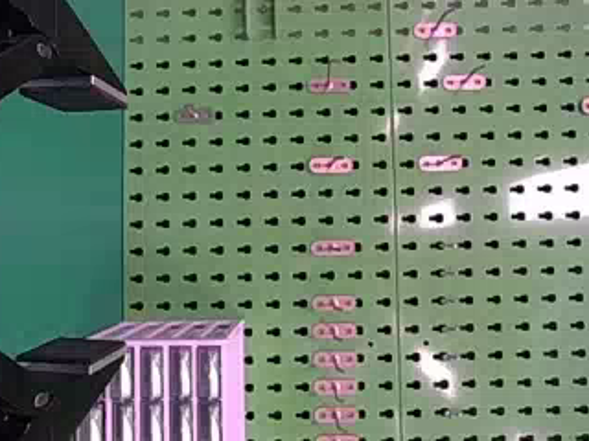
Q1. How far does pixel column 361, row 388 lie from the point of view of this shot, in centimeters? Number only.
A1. 73.0

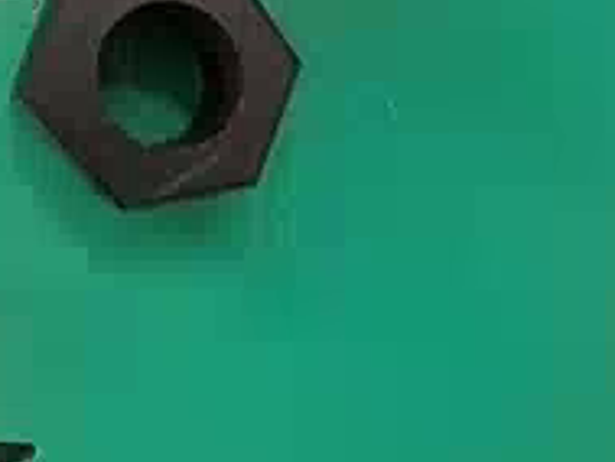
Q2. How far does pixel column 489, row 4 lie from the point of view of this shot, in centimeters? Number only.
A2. 35.1

